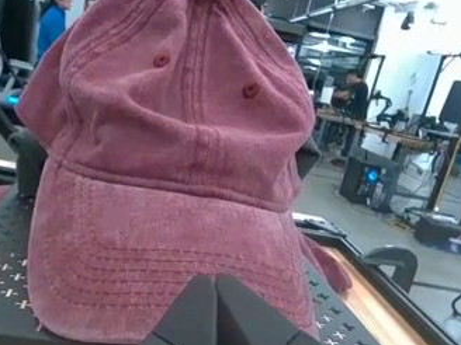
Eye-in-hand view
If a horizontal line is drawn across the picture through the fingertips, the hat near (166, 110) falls above it.
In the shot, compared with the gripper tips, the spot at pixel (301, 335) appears lower.
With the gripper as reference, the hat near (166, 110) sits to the left.
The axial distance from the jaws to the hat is 134 mm.
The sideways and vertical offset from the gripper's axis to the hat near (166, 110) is 12 mm to the left and 26 mm up.
